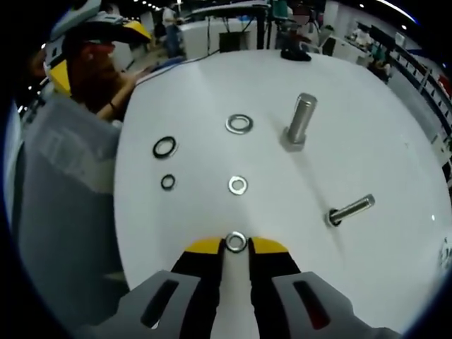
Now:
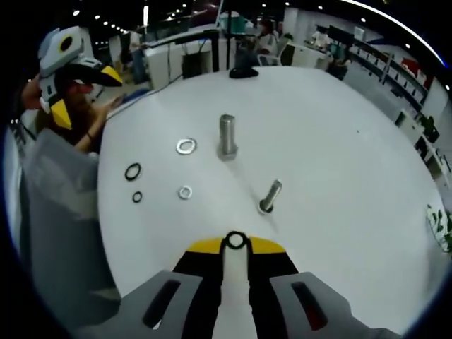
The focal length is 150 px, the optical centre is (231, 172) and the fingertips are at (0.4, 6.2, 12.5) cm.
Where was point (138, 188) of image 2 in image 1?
[170, 169]
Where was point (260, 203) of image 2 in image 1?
[330, 212]
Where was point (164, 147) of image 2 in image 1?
[209, 121]
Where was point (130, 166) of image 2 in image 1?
[161, 139]
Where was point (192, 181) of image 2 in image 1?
[247, 171]
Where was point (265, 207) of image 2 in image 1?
[334, 219]
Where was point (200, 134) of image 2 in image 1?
[257, 112]
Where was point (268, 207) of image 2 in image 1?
[338, 220]
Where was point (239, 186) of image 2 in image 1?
[306, 186]
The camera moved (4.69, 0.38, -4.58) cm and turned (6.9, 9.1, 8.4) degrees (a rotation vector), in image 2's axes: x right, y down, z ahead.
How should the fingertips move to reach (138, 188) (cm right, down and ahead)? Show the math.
In image 1: (170, 169)
Lens distortion: too large to triangulate
Depth ≈ 19.5 cm
Right of the camera ≈ -14.1 cm
Down from the camera ≈ 2.4 cm
Offset = (right, down, depth) - fingertips = (-14.1, 2.4, 19.5) - (0.4, 6.2, 12.5) = (-14.5, -3.8, 7.0) cm
Would closing now pinch that exact spot? no
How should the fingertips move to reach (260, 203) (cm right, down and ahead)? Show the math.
In image 1: (330, 212)
Lens distortion: too large to triangulate
Depth ≈ 18.0 cm
Right of the camera = (x - centre x) · depth / focal length = (260 - 231) · 18.0 / 150 = 3.5 cm
Down from the camera = (y - centre y) · depth / focal length = (203 - 172) · 18.0 / 150 = 3.7 cm
Offset = (right, down, depth) - fingertips = (3.5, 3.7, 18.0) - (0.4, 6.2, 12.5) = (3.1, -2.5, 5.5) cm
Would closing now pinch that exact spot? no
